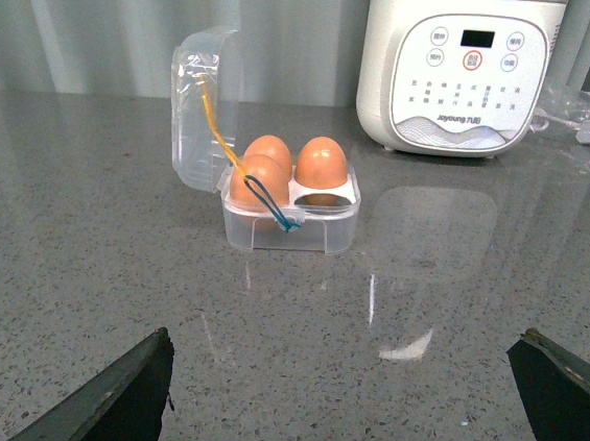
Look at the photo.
(1) how far do I still have to push forward to be even with the egg at [270, 146]
(A) 24.2 centimeters (B) 11.2 centimeters
Solution: A
(2) In which direction and by how much should the end effector translate sideways to align with the egg at [270, 146]?
(A) 3.4 centimeters to the left (B) 3.4 centimeters to the right
Solution: A
